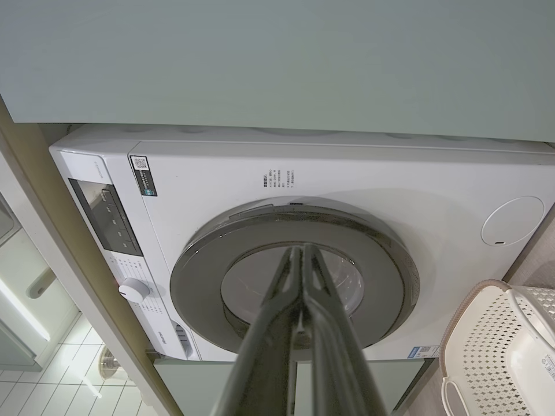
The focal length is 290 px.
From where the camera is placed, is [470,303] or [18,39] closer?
[18,39]

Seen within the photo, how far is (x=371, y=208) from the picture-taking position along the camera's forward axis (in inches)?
17.61

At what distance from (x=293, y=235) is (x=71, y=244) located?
41.5 centimetres

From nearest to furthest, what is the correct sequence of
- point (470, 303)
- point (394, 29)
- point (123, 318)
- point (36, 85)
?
point (394, 29), point (36, 85), point (470, 303), point (123, 318)

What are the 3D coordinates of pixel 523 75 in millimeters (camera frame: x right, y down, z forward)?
(316, -171, 330)

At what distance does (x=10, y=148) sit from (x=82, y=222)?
176 millimetres

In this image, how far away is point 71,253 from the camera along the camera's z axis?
546 millimetres

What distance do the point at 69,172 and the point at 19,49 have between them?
0.179 meters

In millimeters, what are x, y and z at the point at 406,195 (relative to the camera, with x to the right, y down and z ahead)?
(203, -19, 432)

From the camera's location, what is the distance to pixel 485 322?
523mm

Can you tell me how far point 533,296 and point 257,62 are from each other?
0.521 metres

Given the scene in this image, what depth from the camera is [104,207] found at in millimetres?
489

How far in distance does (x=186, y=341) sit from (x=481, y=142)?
2.526ft

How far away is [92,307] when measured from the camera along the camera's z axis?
618 millimetres

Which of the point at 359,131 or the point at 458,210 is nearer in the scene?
the point at 359,131

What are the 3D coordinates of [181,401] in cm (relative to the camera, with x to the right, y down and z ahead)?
(-31.0, 63.0, 92.8)

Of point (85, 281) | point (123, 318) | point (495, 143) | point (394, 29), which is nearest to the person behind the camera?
point (394, 29)

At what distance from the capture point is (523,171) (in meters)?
0.406

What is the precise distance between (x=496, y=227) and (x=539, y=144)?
15.6cm

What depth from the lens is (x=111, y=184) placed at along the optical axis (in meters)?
0.457

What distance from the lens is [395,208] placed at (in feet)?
1.463

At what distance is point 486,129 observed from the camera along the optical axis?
0.373 m
